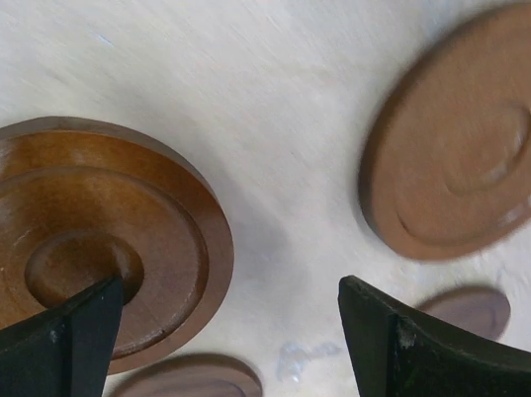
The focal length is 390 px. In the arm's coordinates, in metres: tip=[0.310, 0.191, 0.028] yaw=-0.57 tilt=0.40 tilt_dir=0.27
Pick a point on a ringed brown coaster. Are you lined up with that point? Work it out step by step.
Ringed brown coaster: at (451, 180)
Going straight down, the gripper lands at: (223, 267)
Error right in the picture: about 0.098 m
Error up in the picture: about 0.028 m
Picture right, in the arm's axes = (cos(yaw), sin(yaw)) = (cos(-0.57), sin(-0.57)) = (0.842, -0.540)
Picture up, in the arm's axes = (-sin(yaw), cos(yaw)) = (0.540, 0.842)
Move = error right * picture right + error up * picture up = 0.098 * (0.842, -0.540) + 0.028 * (0.540, 0.842) = (0.098, -0.029) m
Goal = tip + move = (0.310, 0.191) + (0.098, -0.029) = (0.408, 0.162) m
Length of the move = sqrt(0.098^2 + (-0.029)^2) = 0.102 m
Lined up (within 0.02 m)? 0.102 >= 0.02, so no
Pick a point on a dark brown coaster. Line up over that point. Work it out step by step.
Dark brown coaster: at (478, 310)
Going straight down, the gripper lands at: (223, 267)
Error right in the picture: about 0.155 m
Error up in the picture: about -0.064 m
Picture right, in the arm's axes = (cos(yaw), sin(yaw)) = (cos(-0.57), sin(-0.57)) = (0.842, -0.540)
Picture up, in the arm's axes = (-sin(yaw), cos(yaw)) = (0.540, 0.842)
Move = error right * picture right + error up * picture up = 0.155 * (0.842, -0.540) + (-0.064) * (0.540, 0.842) = (0.096, -0.138) m
Goal = tip + move = (0.310, 0.191) + (0.096, -0.138) = (0.406, 0.053) m
Length of the move = sqrt(0.096^2 + (-0.138)^2) = 0.168 m
Already lined up (within 0.02 m)? 0.168 >= 0.02, so no
